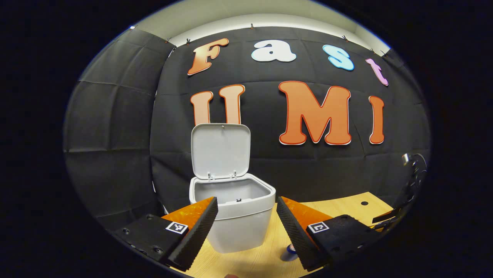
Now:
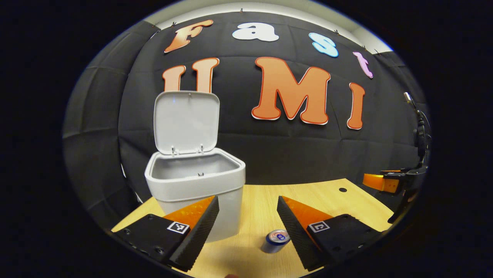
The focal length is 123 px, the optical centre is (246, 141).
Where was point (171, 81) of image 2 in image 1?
[201, 107]
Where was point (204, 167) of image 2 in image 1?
[236, 190]
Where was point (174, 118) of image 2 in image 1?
[209, 148]
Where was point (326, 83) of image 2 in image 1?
[347, 101]
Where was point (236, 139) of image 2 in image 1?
[265, 163]
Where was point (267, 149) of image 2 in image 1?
[295, 171]
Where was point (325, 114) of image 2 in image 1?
[348, 133]
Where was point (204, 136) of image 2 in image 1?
[237, 163]
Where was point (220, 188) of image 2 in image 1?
[253, 210]
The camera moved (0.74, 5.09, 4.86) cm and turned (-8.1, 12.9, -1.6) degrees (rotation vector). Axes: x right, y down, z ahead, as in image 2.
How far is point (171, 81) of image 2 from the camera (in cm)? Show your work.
Match in image 1: (201, 107)
Lens distortion: too large to triangulate
Depth ~ 52.1 cm
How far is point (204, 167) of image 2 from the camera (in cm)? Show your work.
Match in image 1: (236, 190)
Lens distortion: too large to triangulate
Depth ~ 46.5 cm
